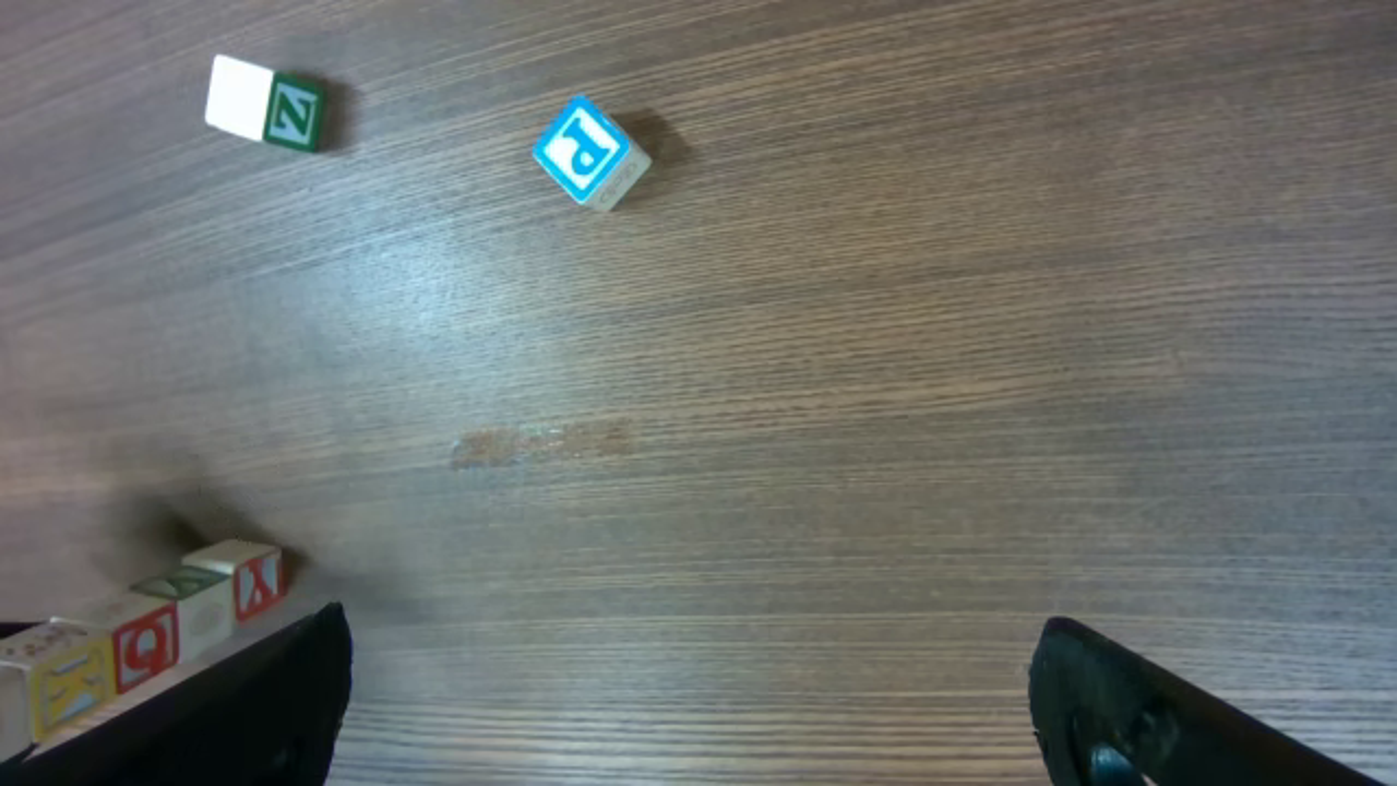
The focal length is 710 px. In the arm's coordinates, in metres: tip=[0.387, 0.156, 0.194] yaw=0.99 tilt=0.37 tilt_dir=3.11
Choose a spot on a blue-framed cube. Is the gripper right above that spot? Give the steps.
Blue-framed cube: at (590, 153)
Where the gripper would land: (793, 421)
Gap right in the image ≈ -0.075 m
Gap up in the image ≈ 0.104 m
Image right, in the arm's axes = (cos(yaw), sin(yaw)) = (cos(0.99), sin(0.99)) = (0.549, 0.836)
Image up, in the arm's axes = (-sin(yaw), cos(yaw)) = (-0.836, 0.549)
Move = gap right × image right + gap up × image up = -0.075 × (0.549, 0.836) + 0.104 × (-0.836, 0.549) = (-0.128, -0.006) m
Goal = tip + move = (0.387, 0.156) + (-0.128, -0.006) = (0.259, 0.150) m
Length of the move = √((-0.128)² + (-0.006)²) = 0.128 m
Lined up (within 0.02 m)? 0.128 ≥ 0.02, so no
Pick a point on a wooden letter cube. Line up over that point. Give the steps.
Wooden letter cube: at (245, 560)
Where the gripper would land: (793, 421)
Gap right in the image ≈ -0.260 m
Gap up in the image ≈ -0.075 m
Image right, in the arm's axes = (cos(yaw), sin(yaw)) = (cos(0.99), sin(0.99)) = (0.549, 0.836)
Image up, in the arm's axes = (-sin(yaw), cos(yaw)) = (-0.836, 0.549)
Move = gap right × image right + gap up × image up = -0.260 × (0.549, 0.836) + (-0.075) × (-0.836, 0.549) = (-0.080, -0.259) m
Goal = tip + move = (0.387, 0.156) + (-0.080, -0.259) = (0.307, -0.103) m
Length of the move = √((-0.080)² + (-0.259)²) = 0.271 m
Lined up to begin with (within 0.02 m)? 0.271 ≥ 0.02, so no
